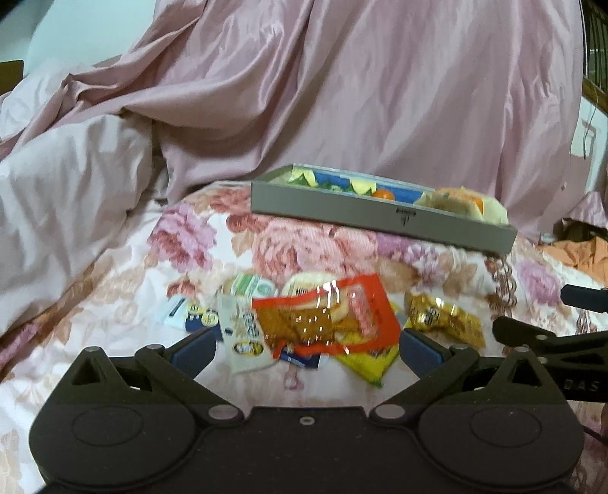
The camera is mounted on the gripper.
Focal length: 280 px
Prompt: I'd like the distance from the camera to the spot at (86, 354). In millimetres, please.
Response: About 73 millimetres.

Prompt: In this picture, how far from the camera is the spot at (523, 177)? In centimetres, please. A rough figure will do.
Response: It's roughly 55 centimetres from the lens.

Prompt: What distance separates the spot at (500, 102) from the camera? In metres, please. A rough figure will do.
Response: Somewhere near 0.51 metres.

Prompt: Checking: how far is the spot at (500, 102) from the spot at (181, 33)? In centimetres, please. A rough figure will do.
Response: They're about 75 centimetres apart.

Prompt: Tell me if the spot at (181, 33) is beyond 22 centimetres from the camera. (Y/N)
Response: Y

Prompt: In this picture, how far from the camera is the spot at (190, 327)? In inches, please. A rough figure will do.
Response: Its depth is about 10 inches.

